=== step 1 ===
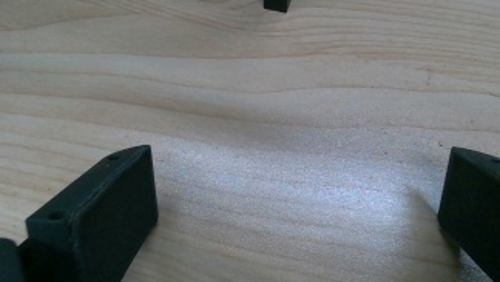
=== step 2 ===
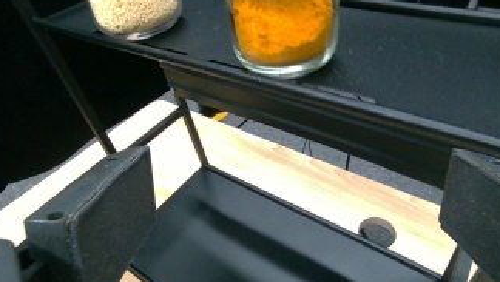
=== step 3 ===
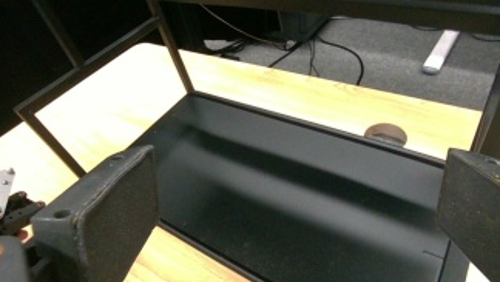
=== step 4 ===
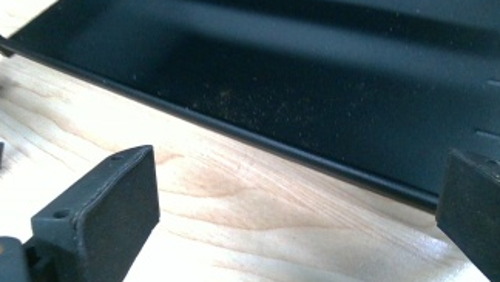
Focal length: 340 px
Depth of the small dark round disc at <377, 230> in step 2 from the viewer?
42 cm
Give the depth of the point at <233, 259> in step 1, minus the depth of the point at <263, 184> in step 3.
-22 cm
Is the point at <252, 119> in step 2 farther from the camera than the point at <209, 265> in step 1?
yes
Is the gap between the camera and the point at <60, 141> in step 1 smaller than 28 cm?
yes
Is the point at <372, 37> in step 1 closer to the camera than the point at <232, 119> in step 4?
yes
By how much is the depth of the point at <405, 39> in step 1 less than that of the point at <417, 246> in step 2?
25 cm
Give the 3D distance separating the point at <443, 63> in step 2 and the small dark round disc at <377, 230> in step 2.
30 cm
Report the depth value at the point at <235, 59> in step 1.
16 cm
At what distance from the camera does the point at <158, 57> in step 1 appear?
16 cm
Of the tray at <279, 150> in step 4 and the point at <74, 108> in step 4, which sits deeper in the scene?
the point at <74, 108> in step 4
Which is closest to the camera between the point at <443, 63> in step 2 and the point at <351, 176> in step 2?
the point at <443, 63> in step 2
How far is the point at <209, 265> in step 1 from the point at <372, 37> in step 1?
13 cm
